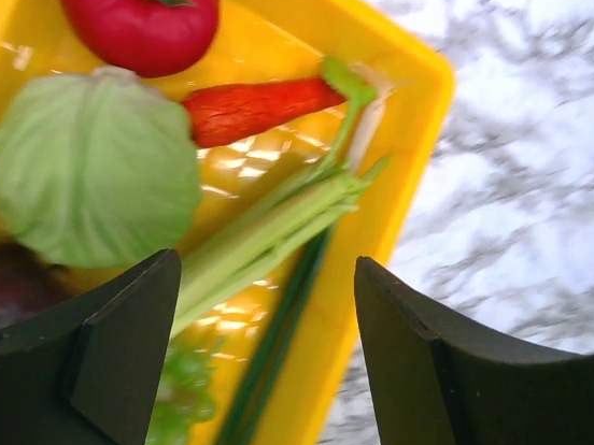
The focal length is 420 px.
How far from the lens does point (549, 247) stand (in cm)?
43.8

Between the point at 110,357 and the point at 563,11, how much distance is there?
475mm

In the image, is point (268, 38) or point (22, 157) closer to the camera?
point (22, 157)

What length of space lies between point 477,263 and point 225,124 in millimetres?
279

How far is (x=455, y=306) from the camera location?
1.301 ft

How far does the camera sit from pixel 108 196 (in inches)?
7.02

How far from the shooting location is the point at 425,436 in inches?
3.10

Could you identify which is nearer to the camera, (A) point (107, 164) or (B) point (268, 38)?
(A) point (107, 164)

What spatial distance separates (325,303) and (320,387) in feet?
0.180

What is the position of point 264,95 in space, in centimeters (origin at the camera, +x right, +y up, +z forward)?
(-2.0, 7.8, 25.5)

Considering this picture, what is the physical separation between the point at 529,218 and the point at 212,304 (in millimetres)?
328

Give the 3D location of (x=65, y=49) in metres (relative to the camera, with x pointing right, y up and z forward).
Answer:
(-0.131, 0.097, 0.229)

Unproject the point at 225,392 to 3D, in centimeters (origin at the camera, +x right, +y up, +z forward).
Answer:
(-5.3, -12.5, 30.9)

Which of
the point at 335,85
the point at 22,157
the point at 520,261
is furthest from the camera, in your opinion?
the point at 520,261

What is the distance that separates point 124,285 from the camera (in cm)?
10.7

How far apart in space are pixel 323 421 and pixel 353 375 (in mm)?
88

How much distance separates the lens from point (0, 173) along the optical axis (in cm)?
17.1

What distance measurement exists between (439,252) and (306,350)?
15.8cm

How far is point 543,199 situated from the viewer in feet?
1.388

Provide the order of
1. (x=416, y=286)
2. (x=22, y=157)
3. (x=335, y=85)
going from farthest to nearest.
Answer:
(x=416, y=286), (x=335, y=85), (x=22, y=157)

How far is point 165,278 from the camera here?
0.427 ft

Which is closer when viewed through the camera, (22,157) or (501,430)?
(501,430)

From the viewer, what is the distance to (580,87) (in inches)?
16.49
